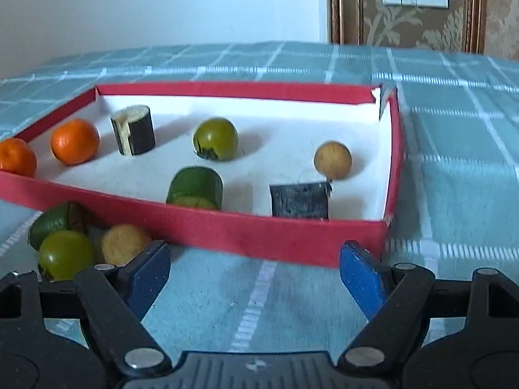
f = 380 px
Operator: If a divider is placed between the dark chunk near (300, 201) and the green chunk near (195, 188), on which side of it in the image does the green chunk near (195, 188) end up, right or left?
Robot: left
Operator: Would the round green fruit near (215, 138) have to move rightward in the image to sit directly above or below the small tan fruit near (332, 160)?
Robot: yes
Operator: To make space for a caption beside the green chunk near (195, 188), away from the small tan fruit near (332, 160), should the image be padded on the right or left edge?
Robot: left
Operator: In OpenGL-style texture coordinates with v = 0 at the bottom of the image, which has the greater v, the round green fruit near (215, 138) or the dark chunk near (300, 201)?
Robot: the round green fruit
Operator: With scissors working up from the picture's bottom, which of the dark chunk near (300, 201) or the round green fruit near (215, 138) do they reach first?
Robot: the dark chunk
